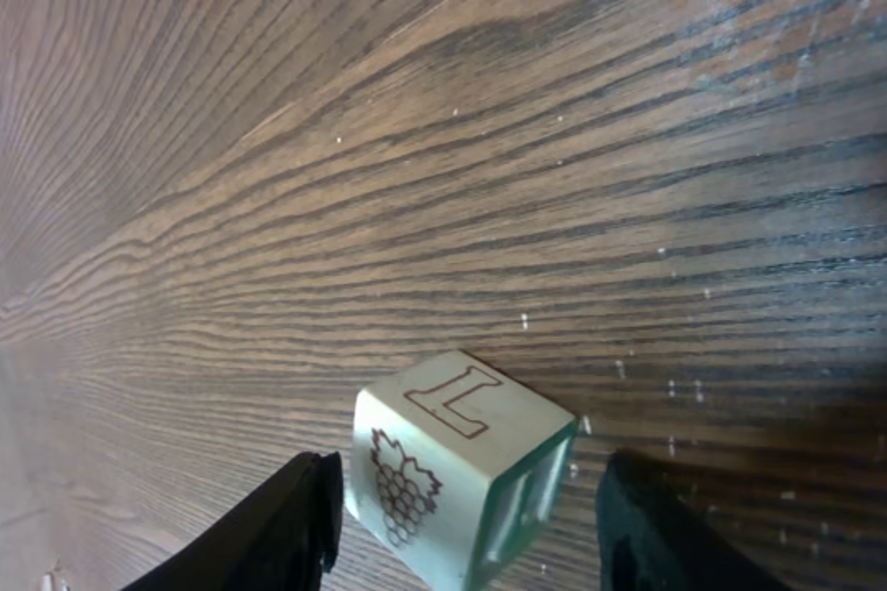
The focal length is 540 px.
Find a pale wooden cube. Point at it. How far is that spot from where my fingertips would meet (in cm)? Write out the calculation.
Where the fingertips would meet: pixel (444, 486), depth ~ 9.5 cm
Pale wooden cube: pixel (460, 435), depth ~ 9.0 cm
Ahead = object depth - fingertip depth = 9.0 - 9.5 = -0.5 cm
Right of the fingertips ~ 0.3 cm
Down from the fingertips ~ -1.1 cm
Total distance = sqrt(ahead**2 + right**2 + down**2) = sqrt((-0.5)**2 + 0.3**2 + (-1.1)**2) = 1.2 cm
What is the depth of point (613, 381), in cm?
9.5
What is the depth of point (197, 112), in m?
0.176
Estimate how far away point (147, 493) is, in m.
0.307
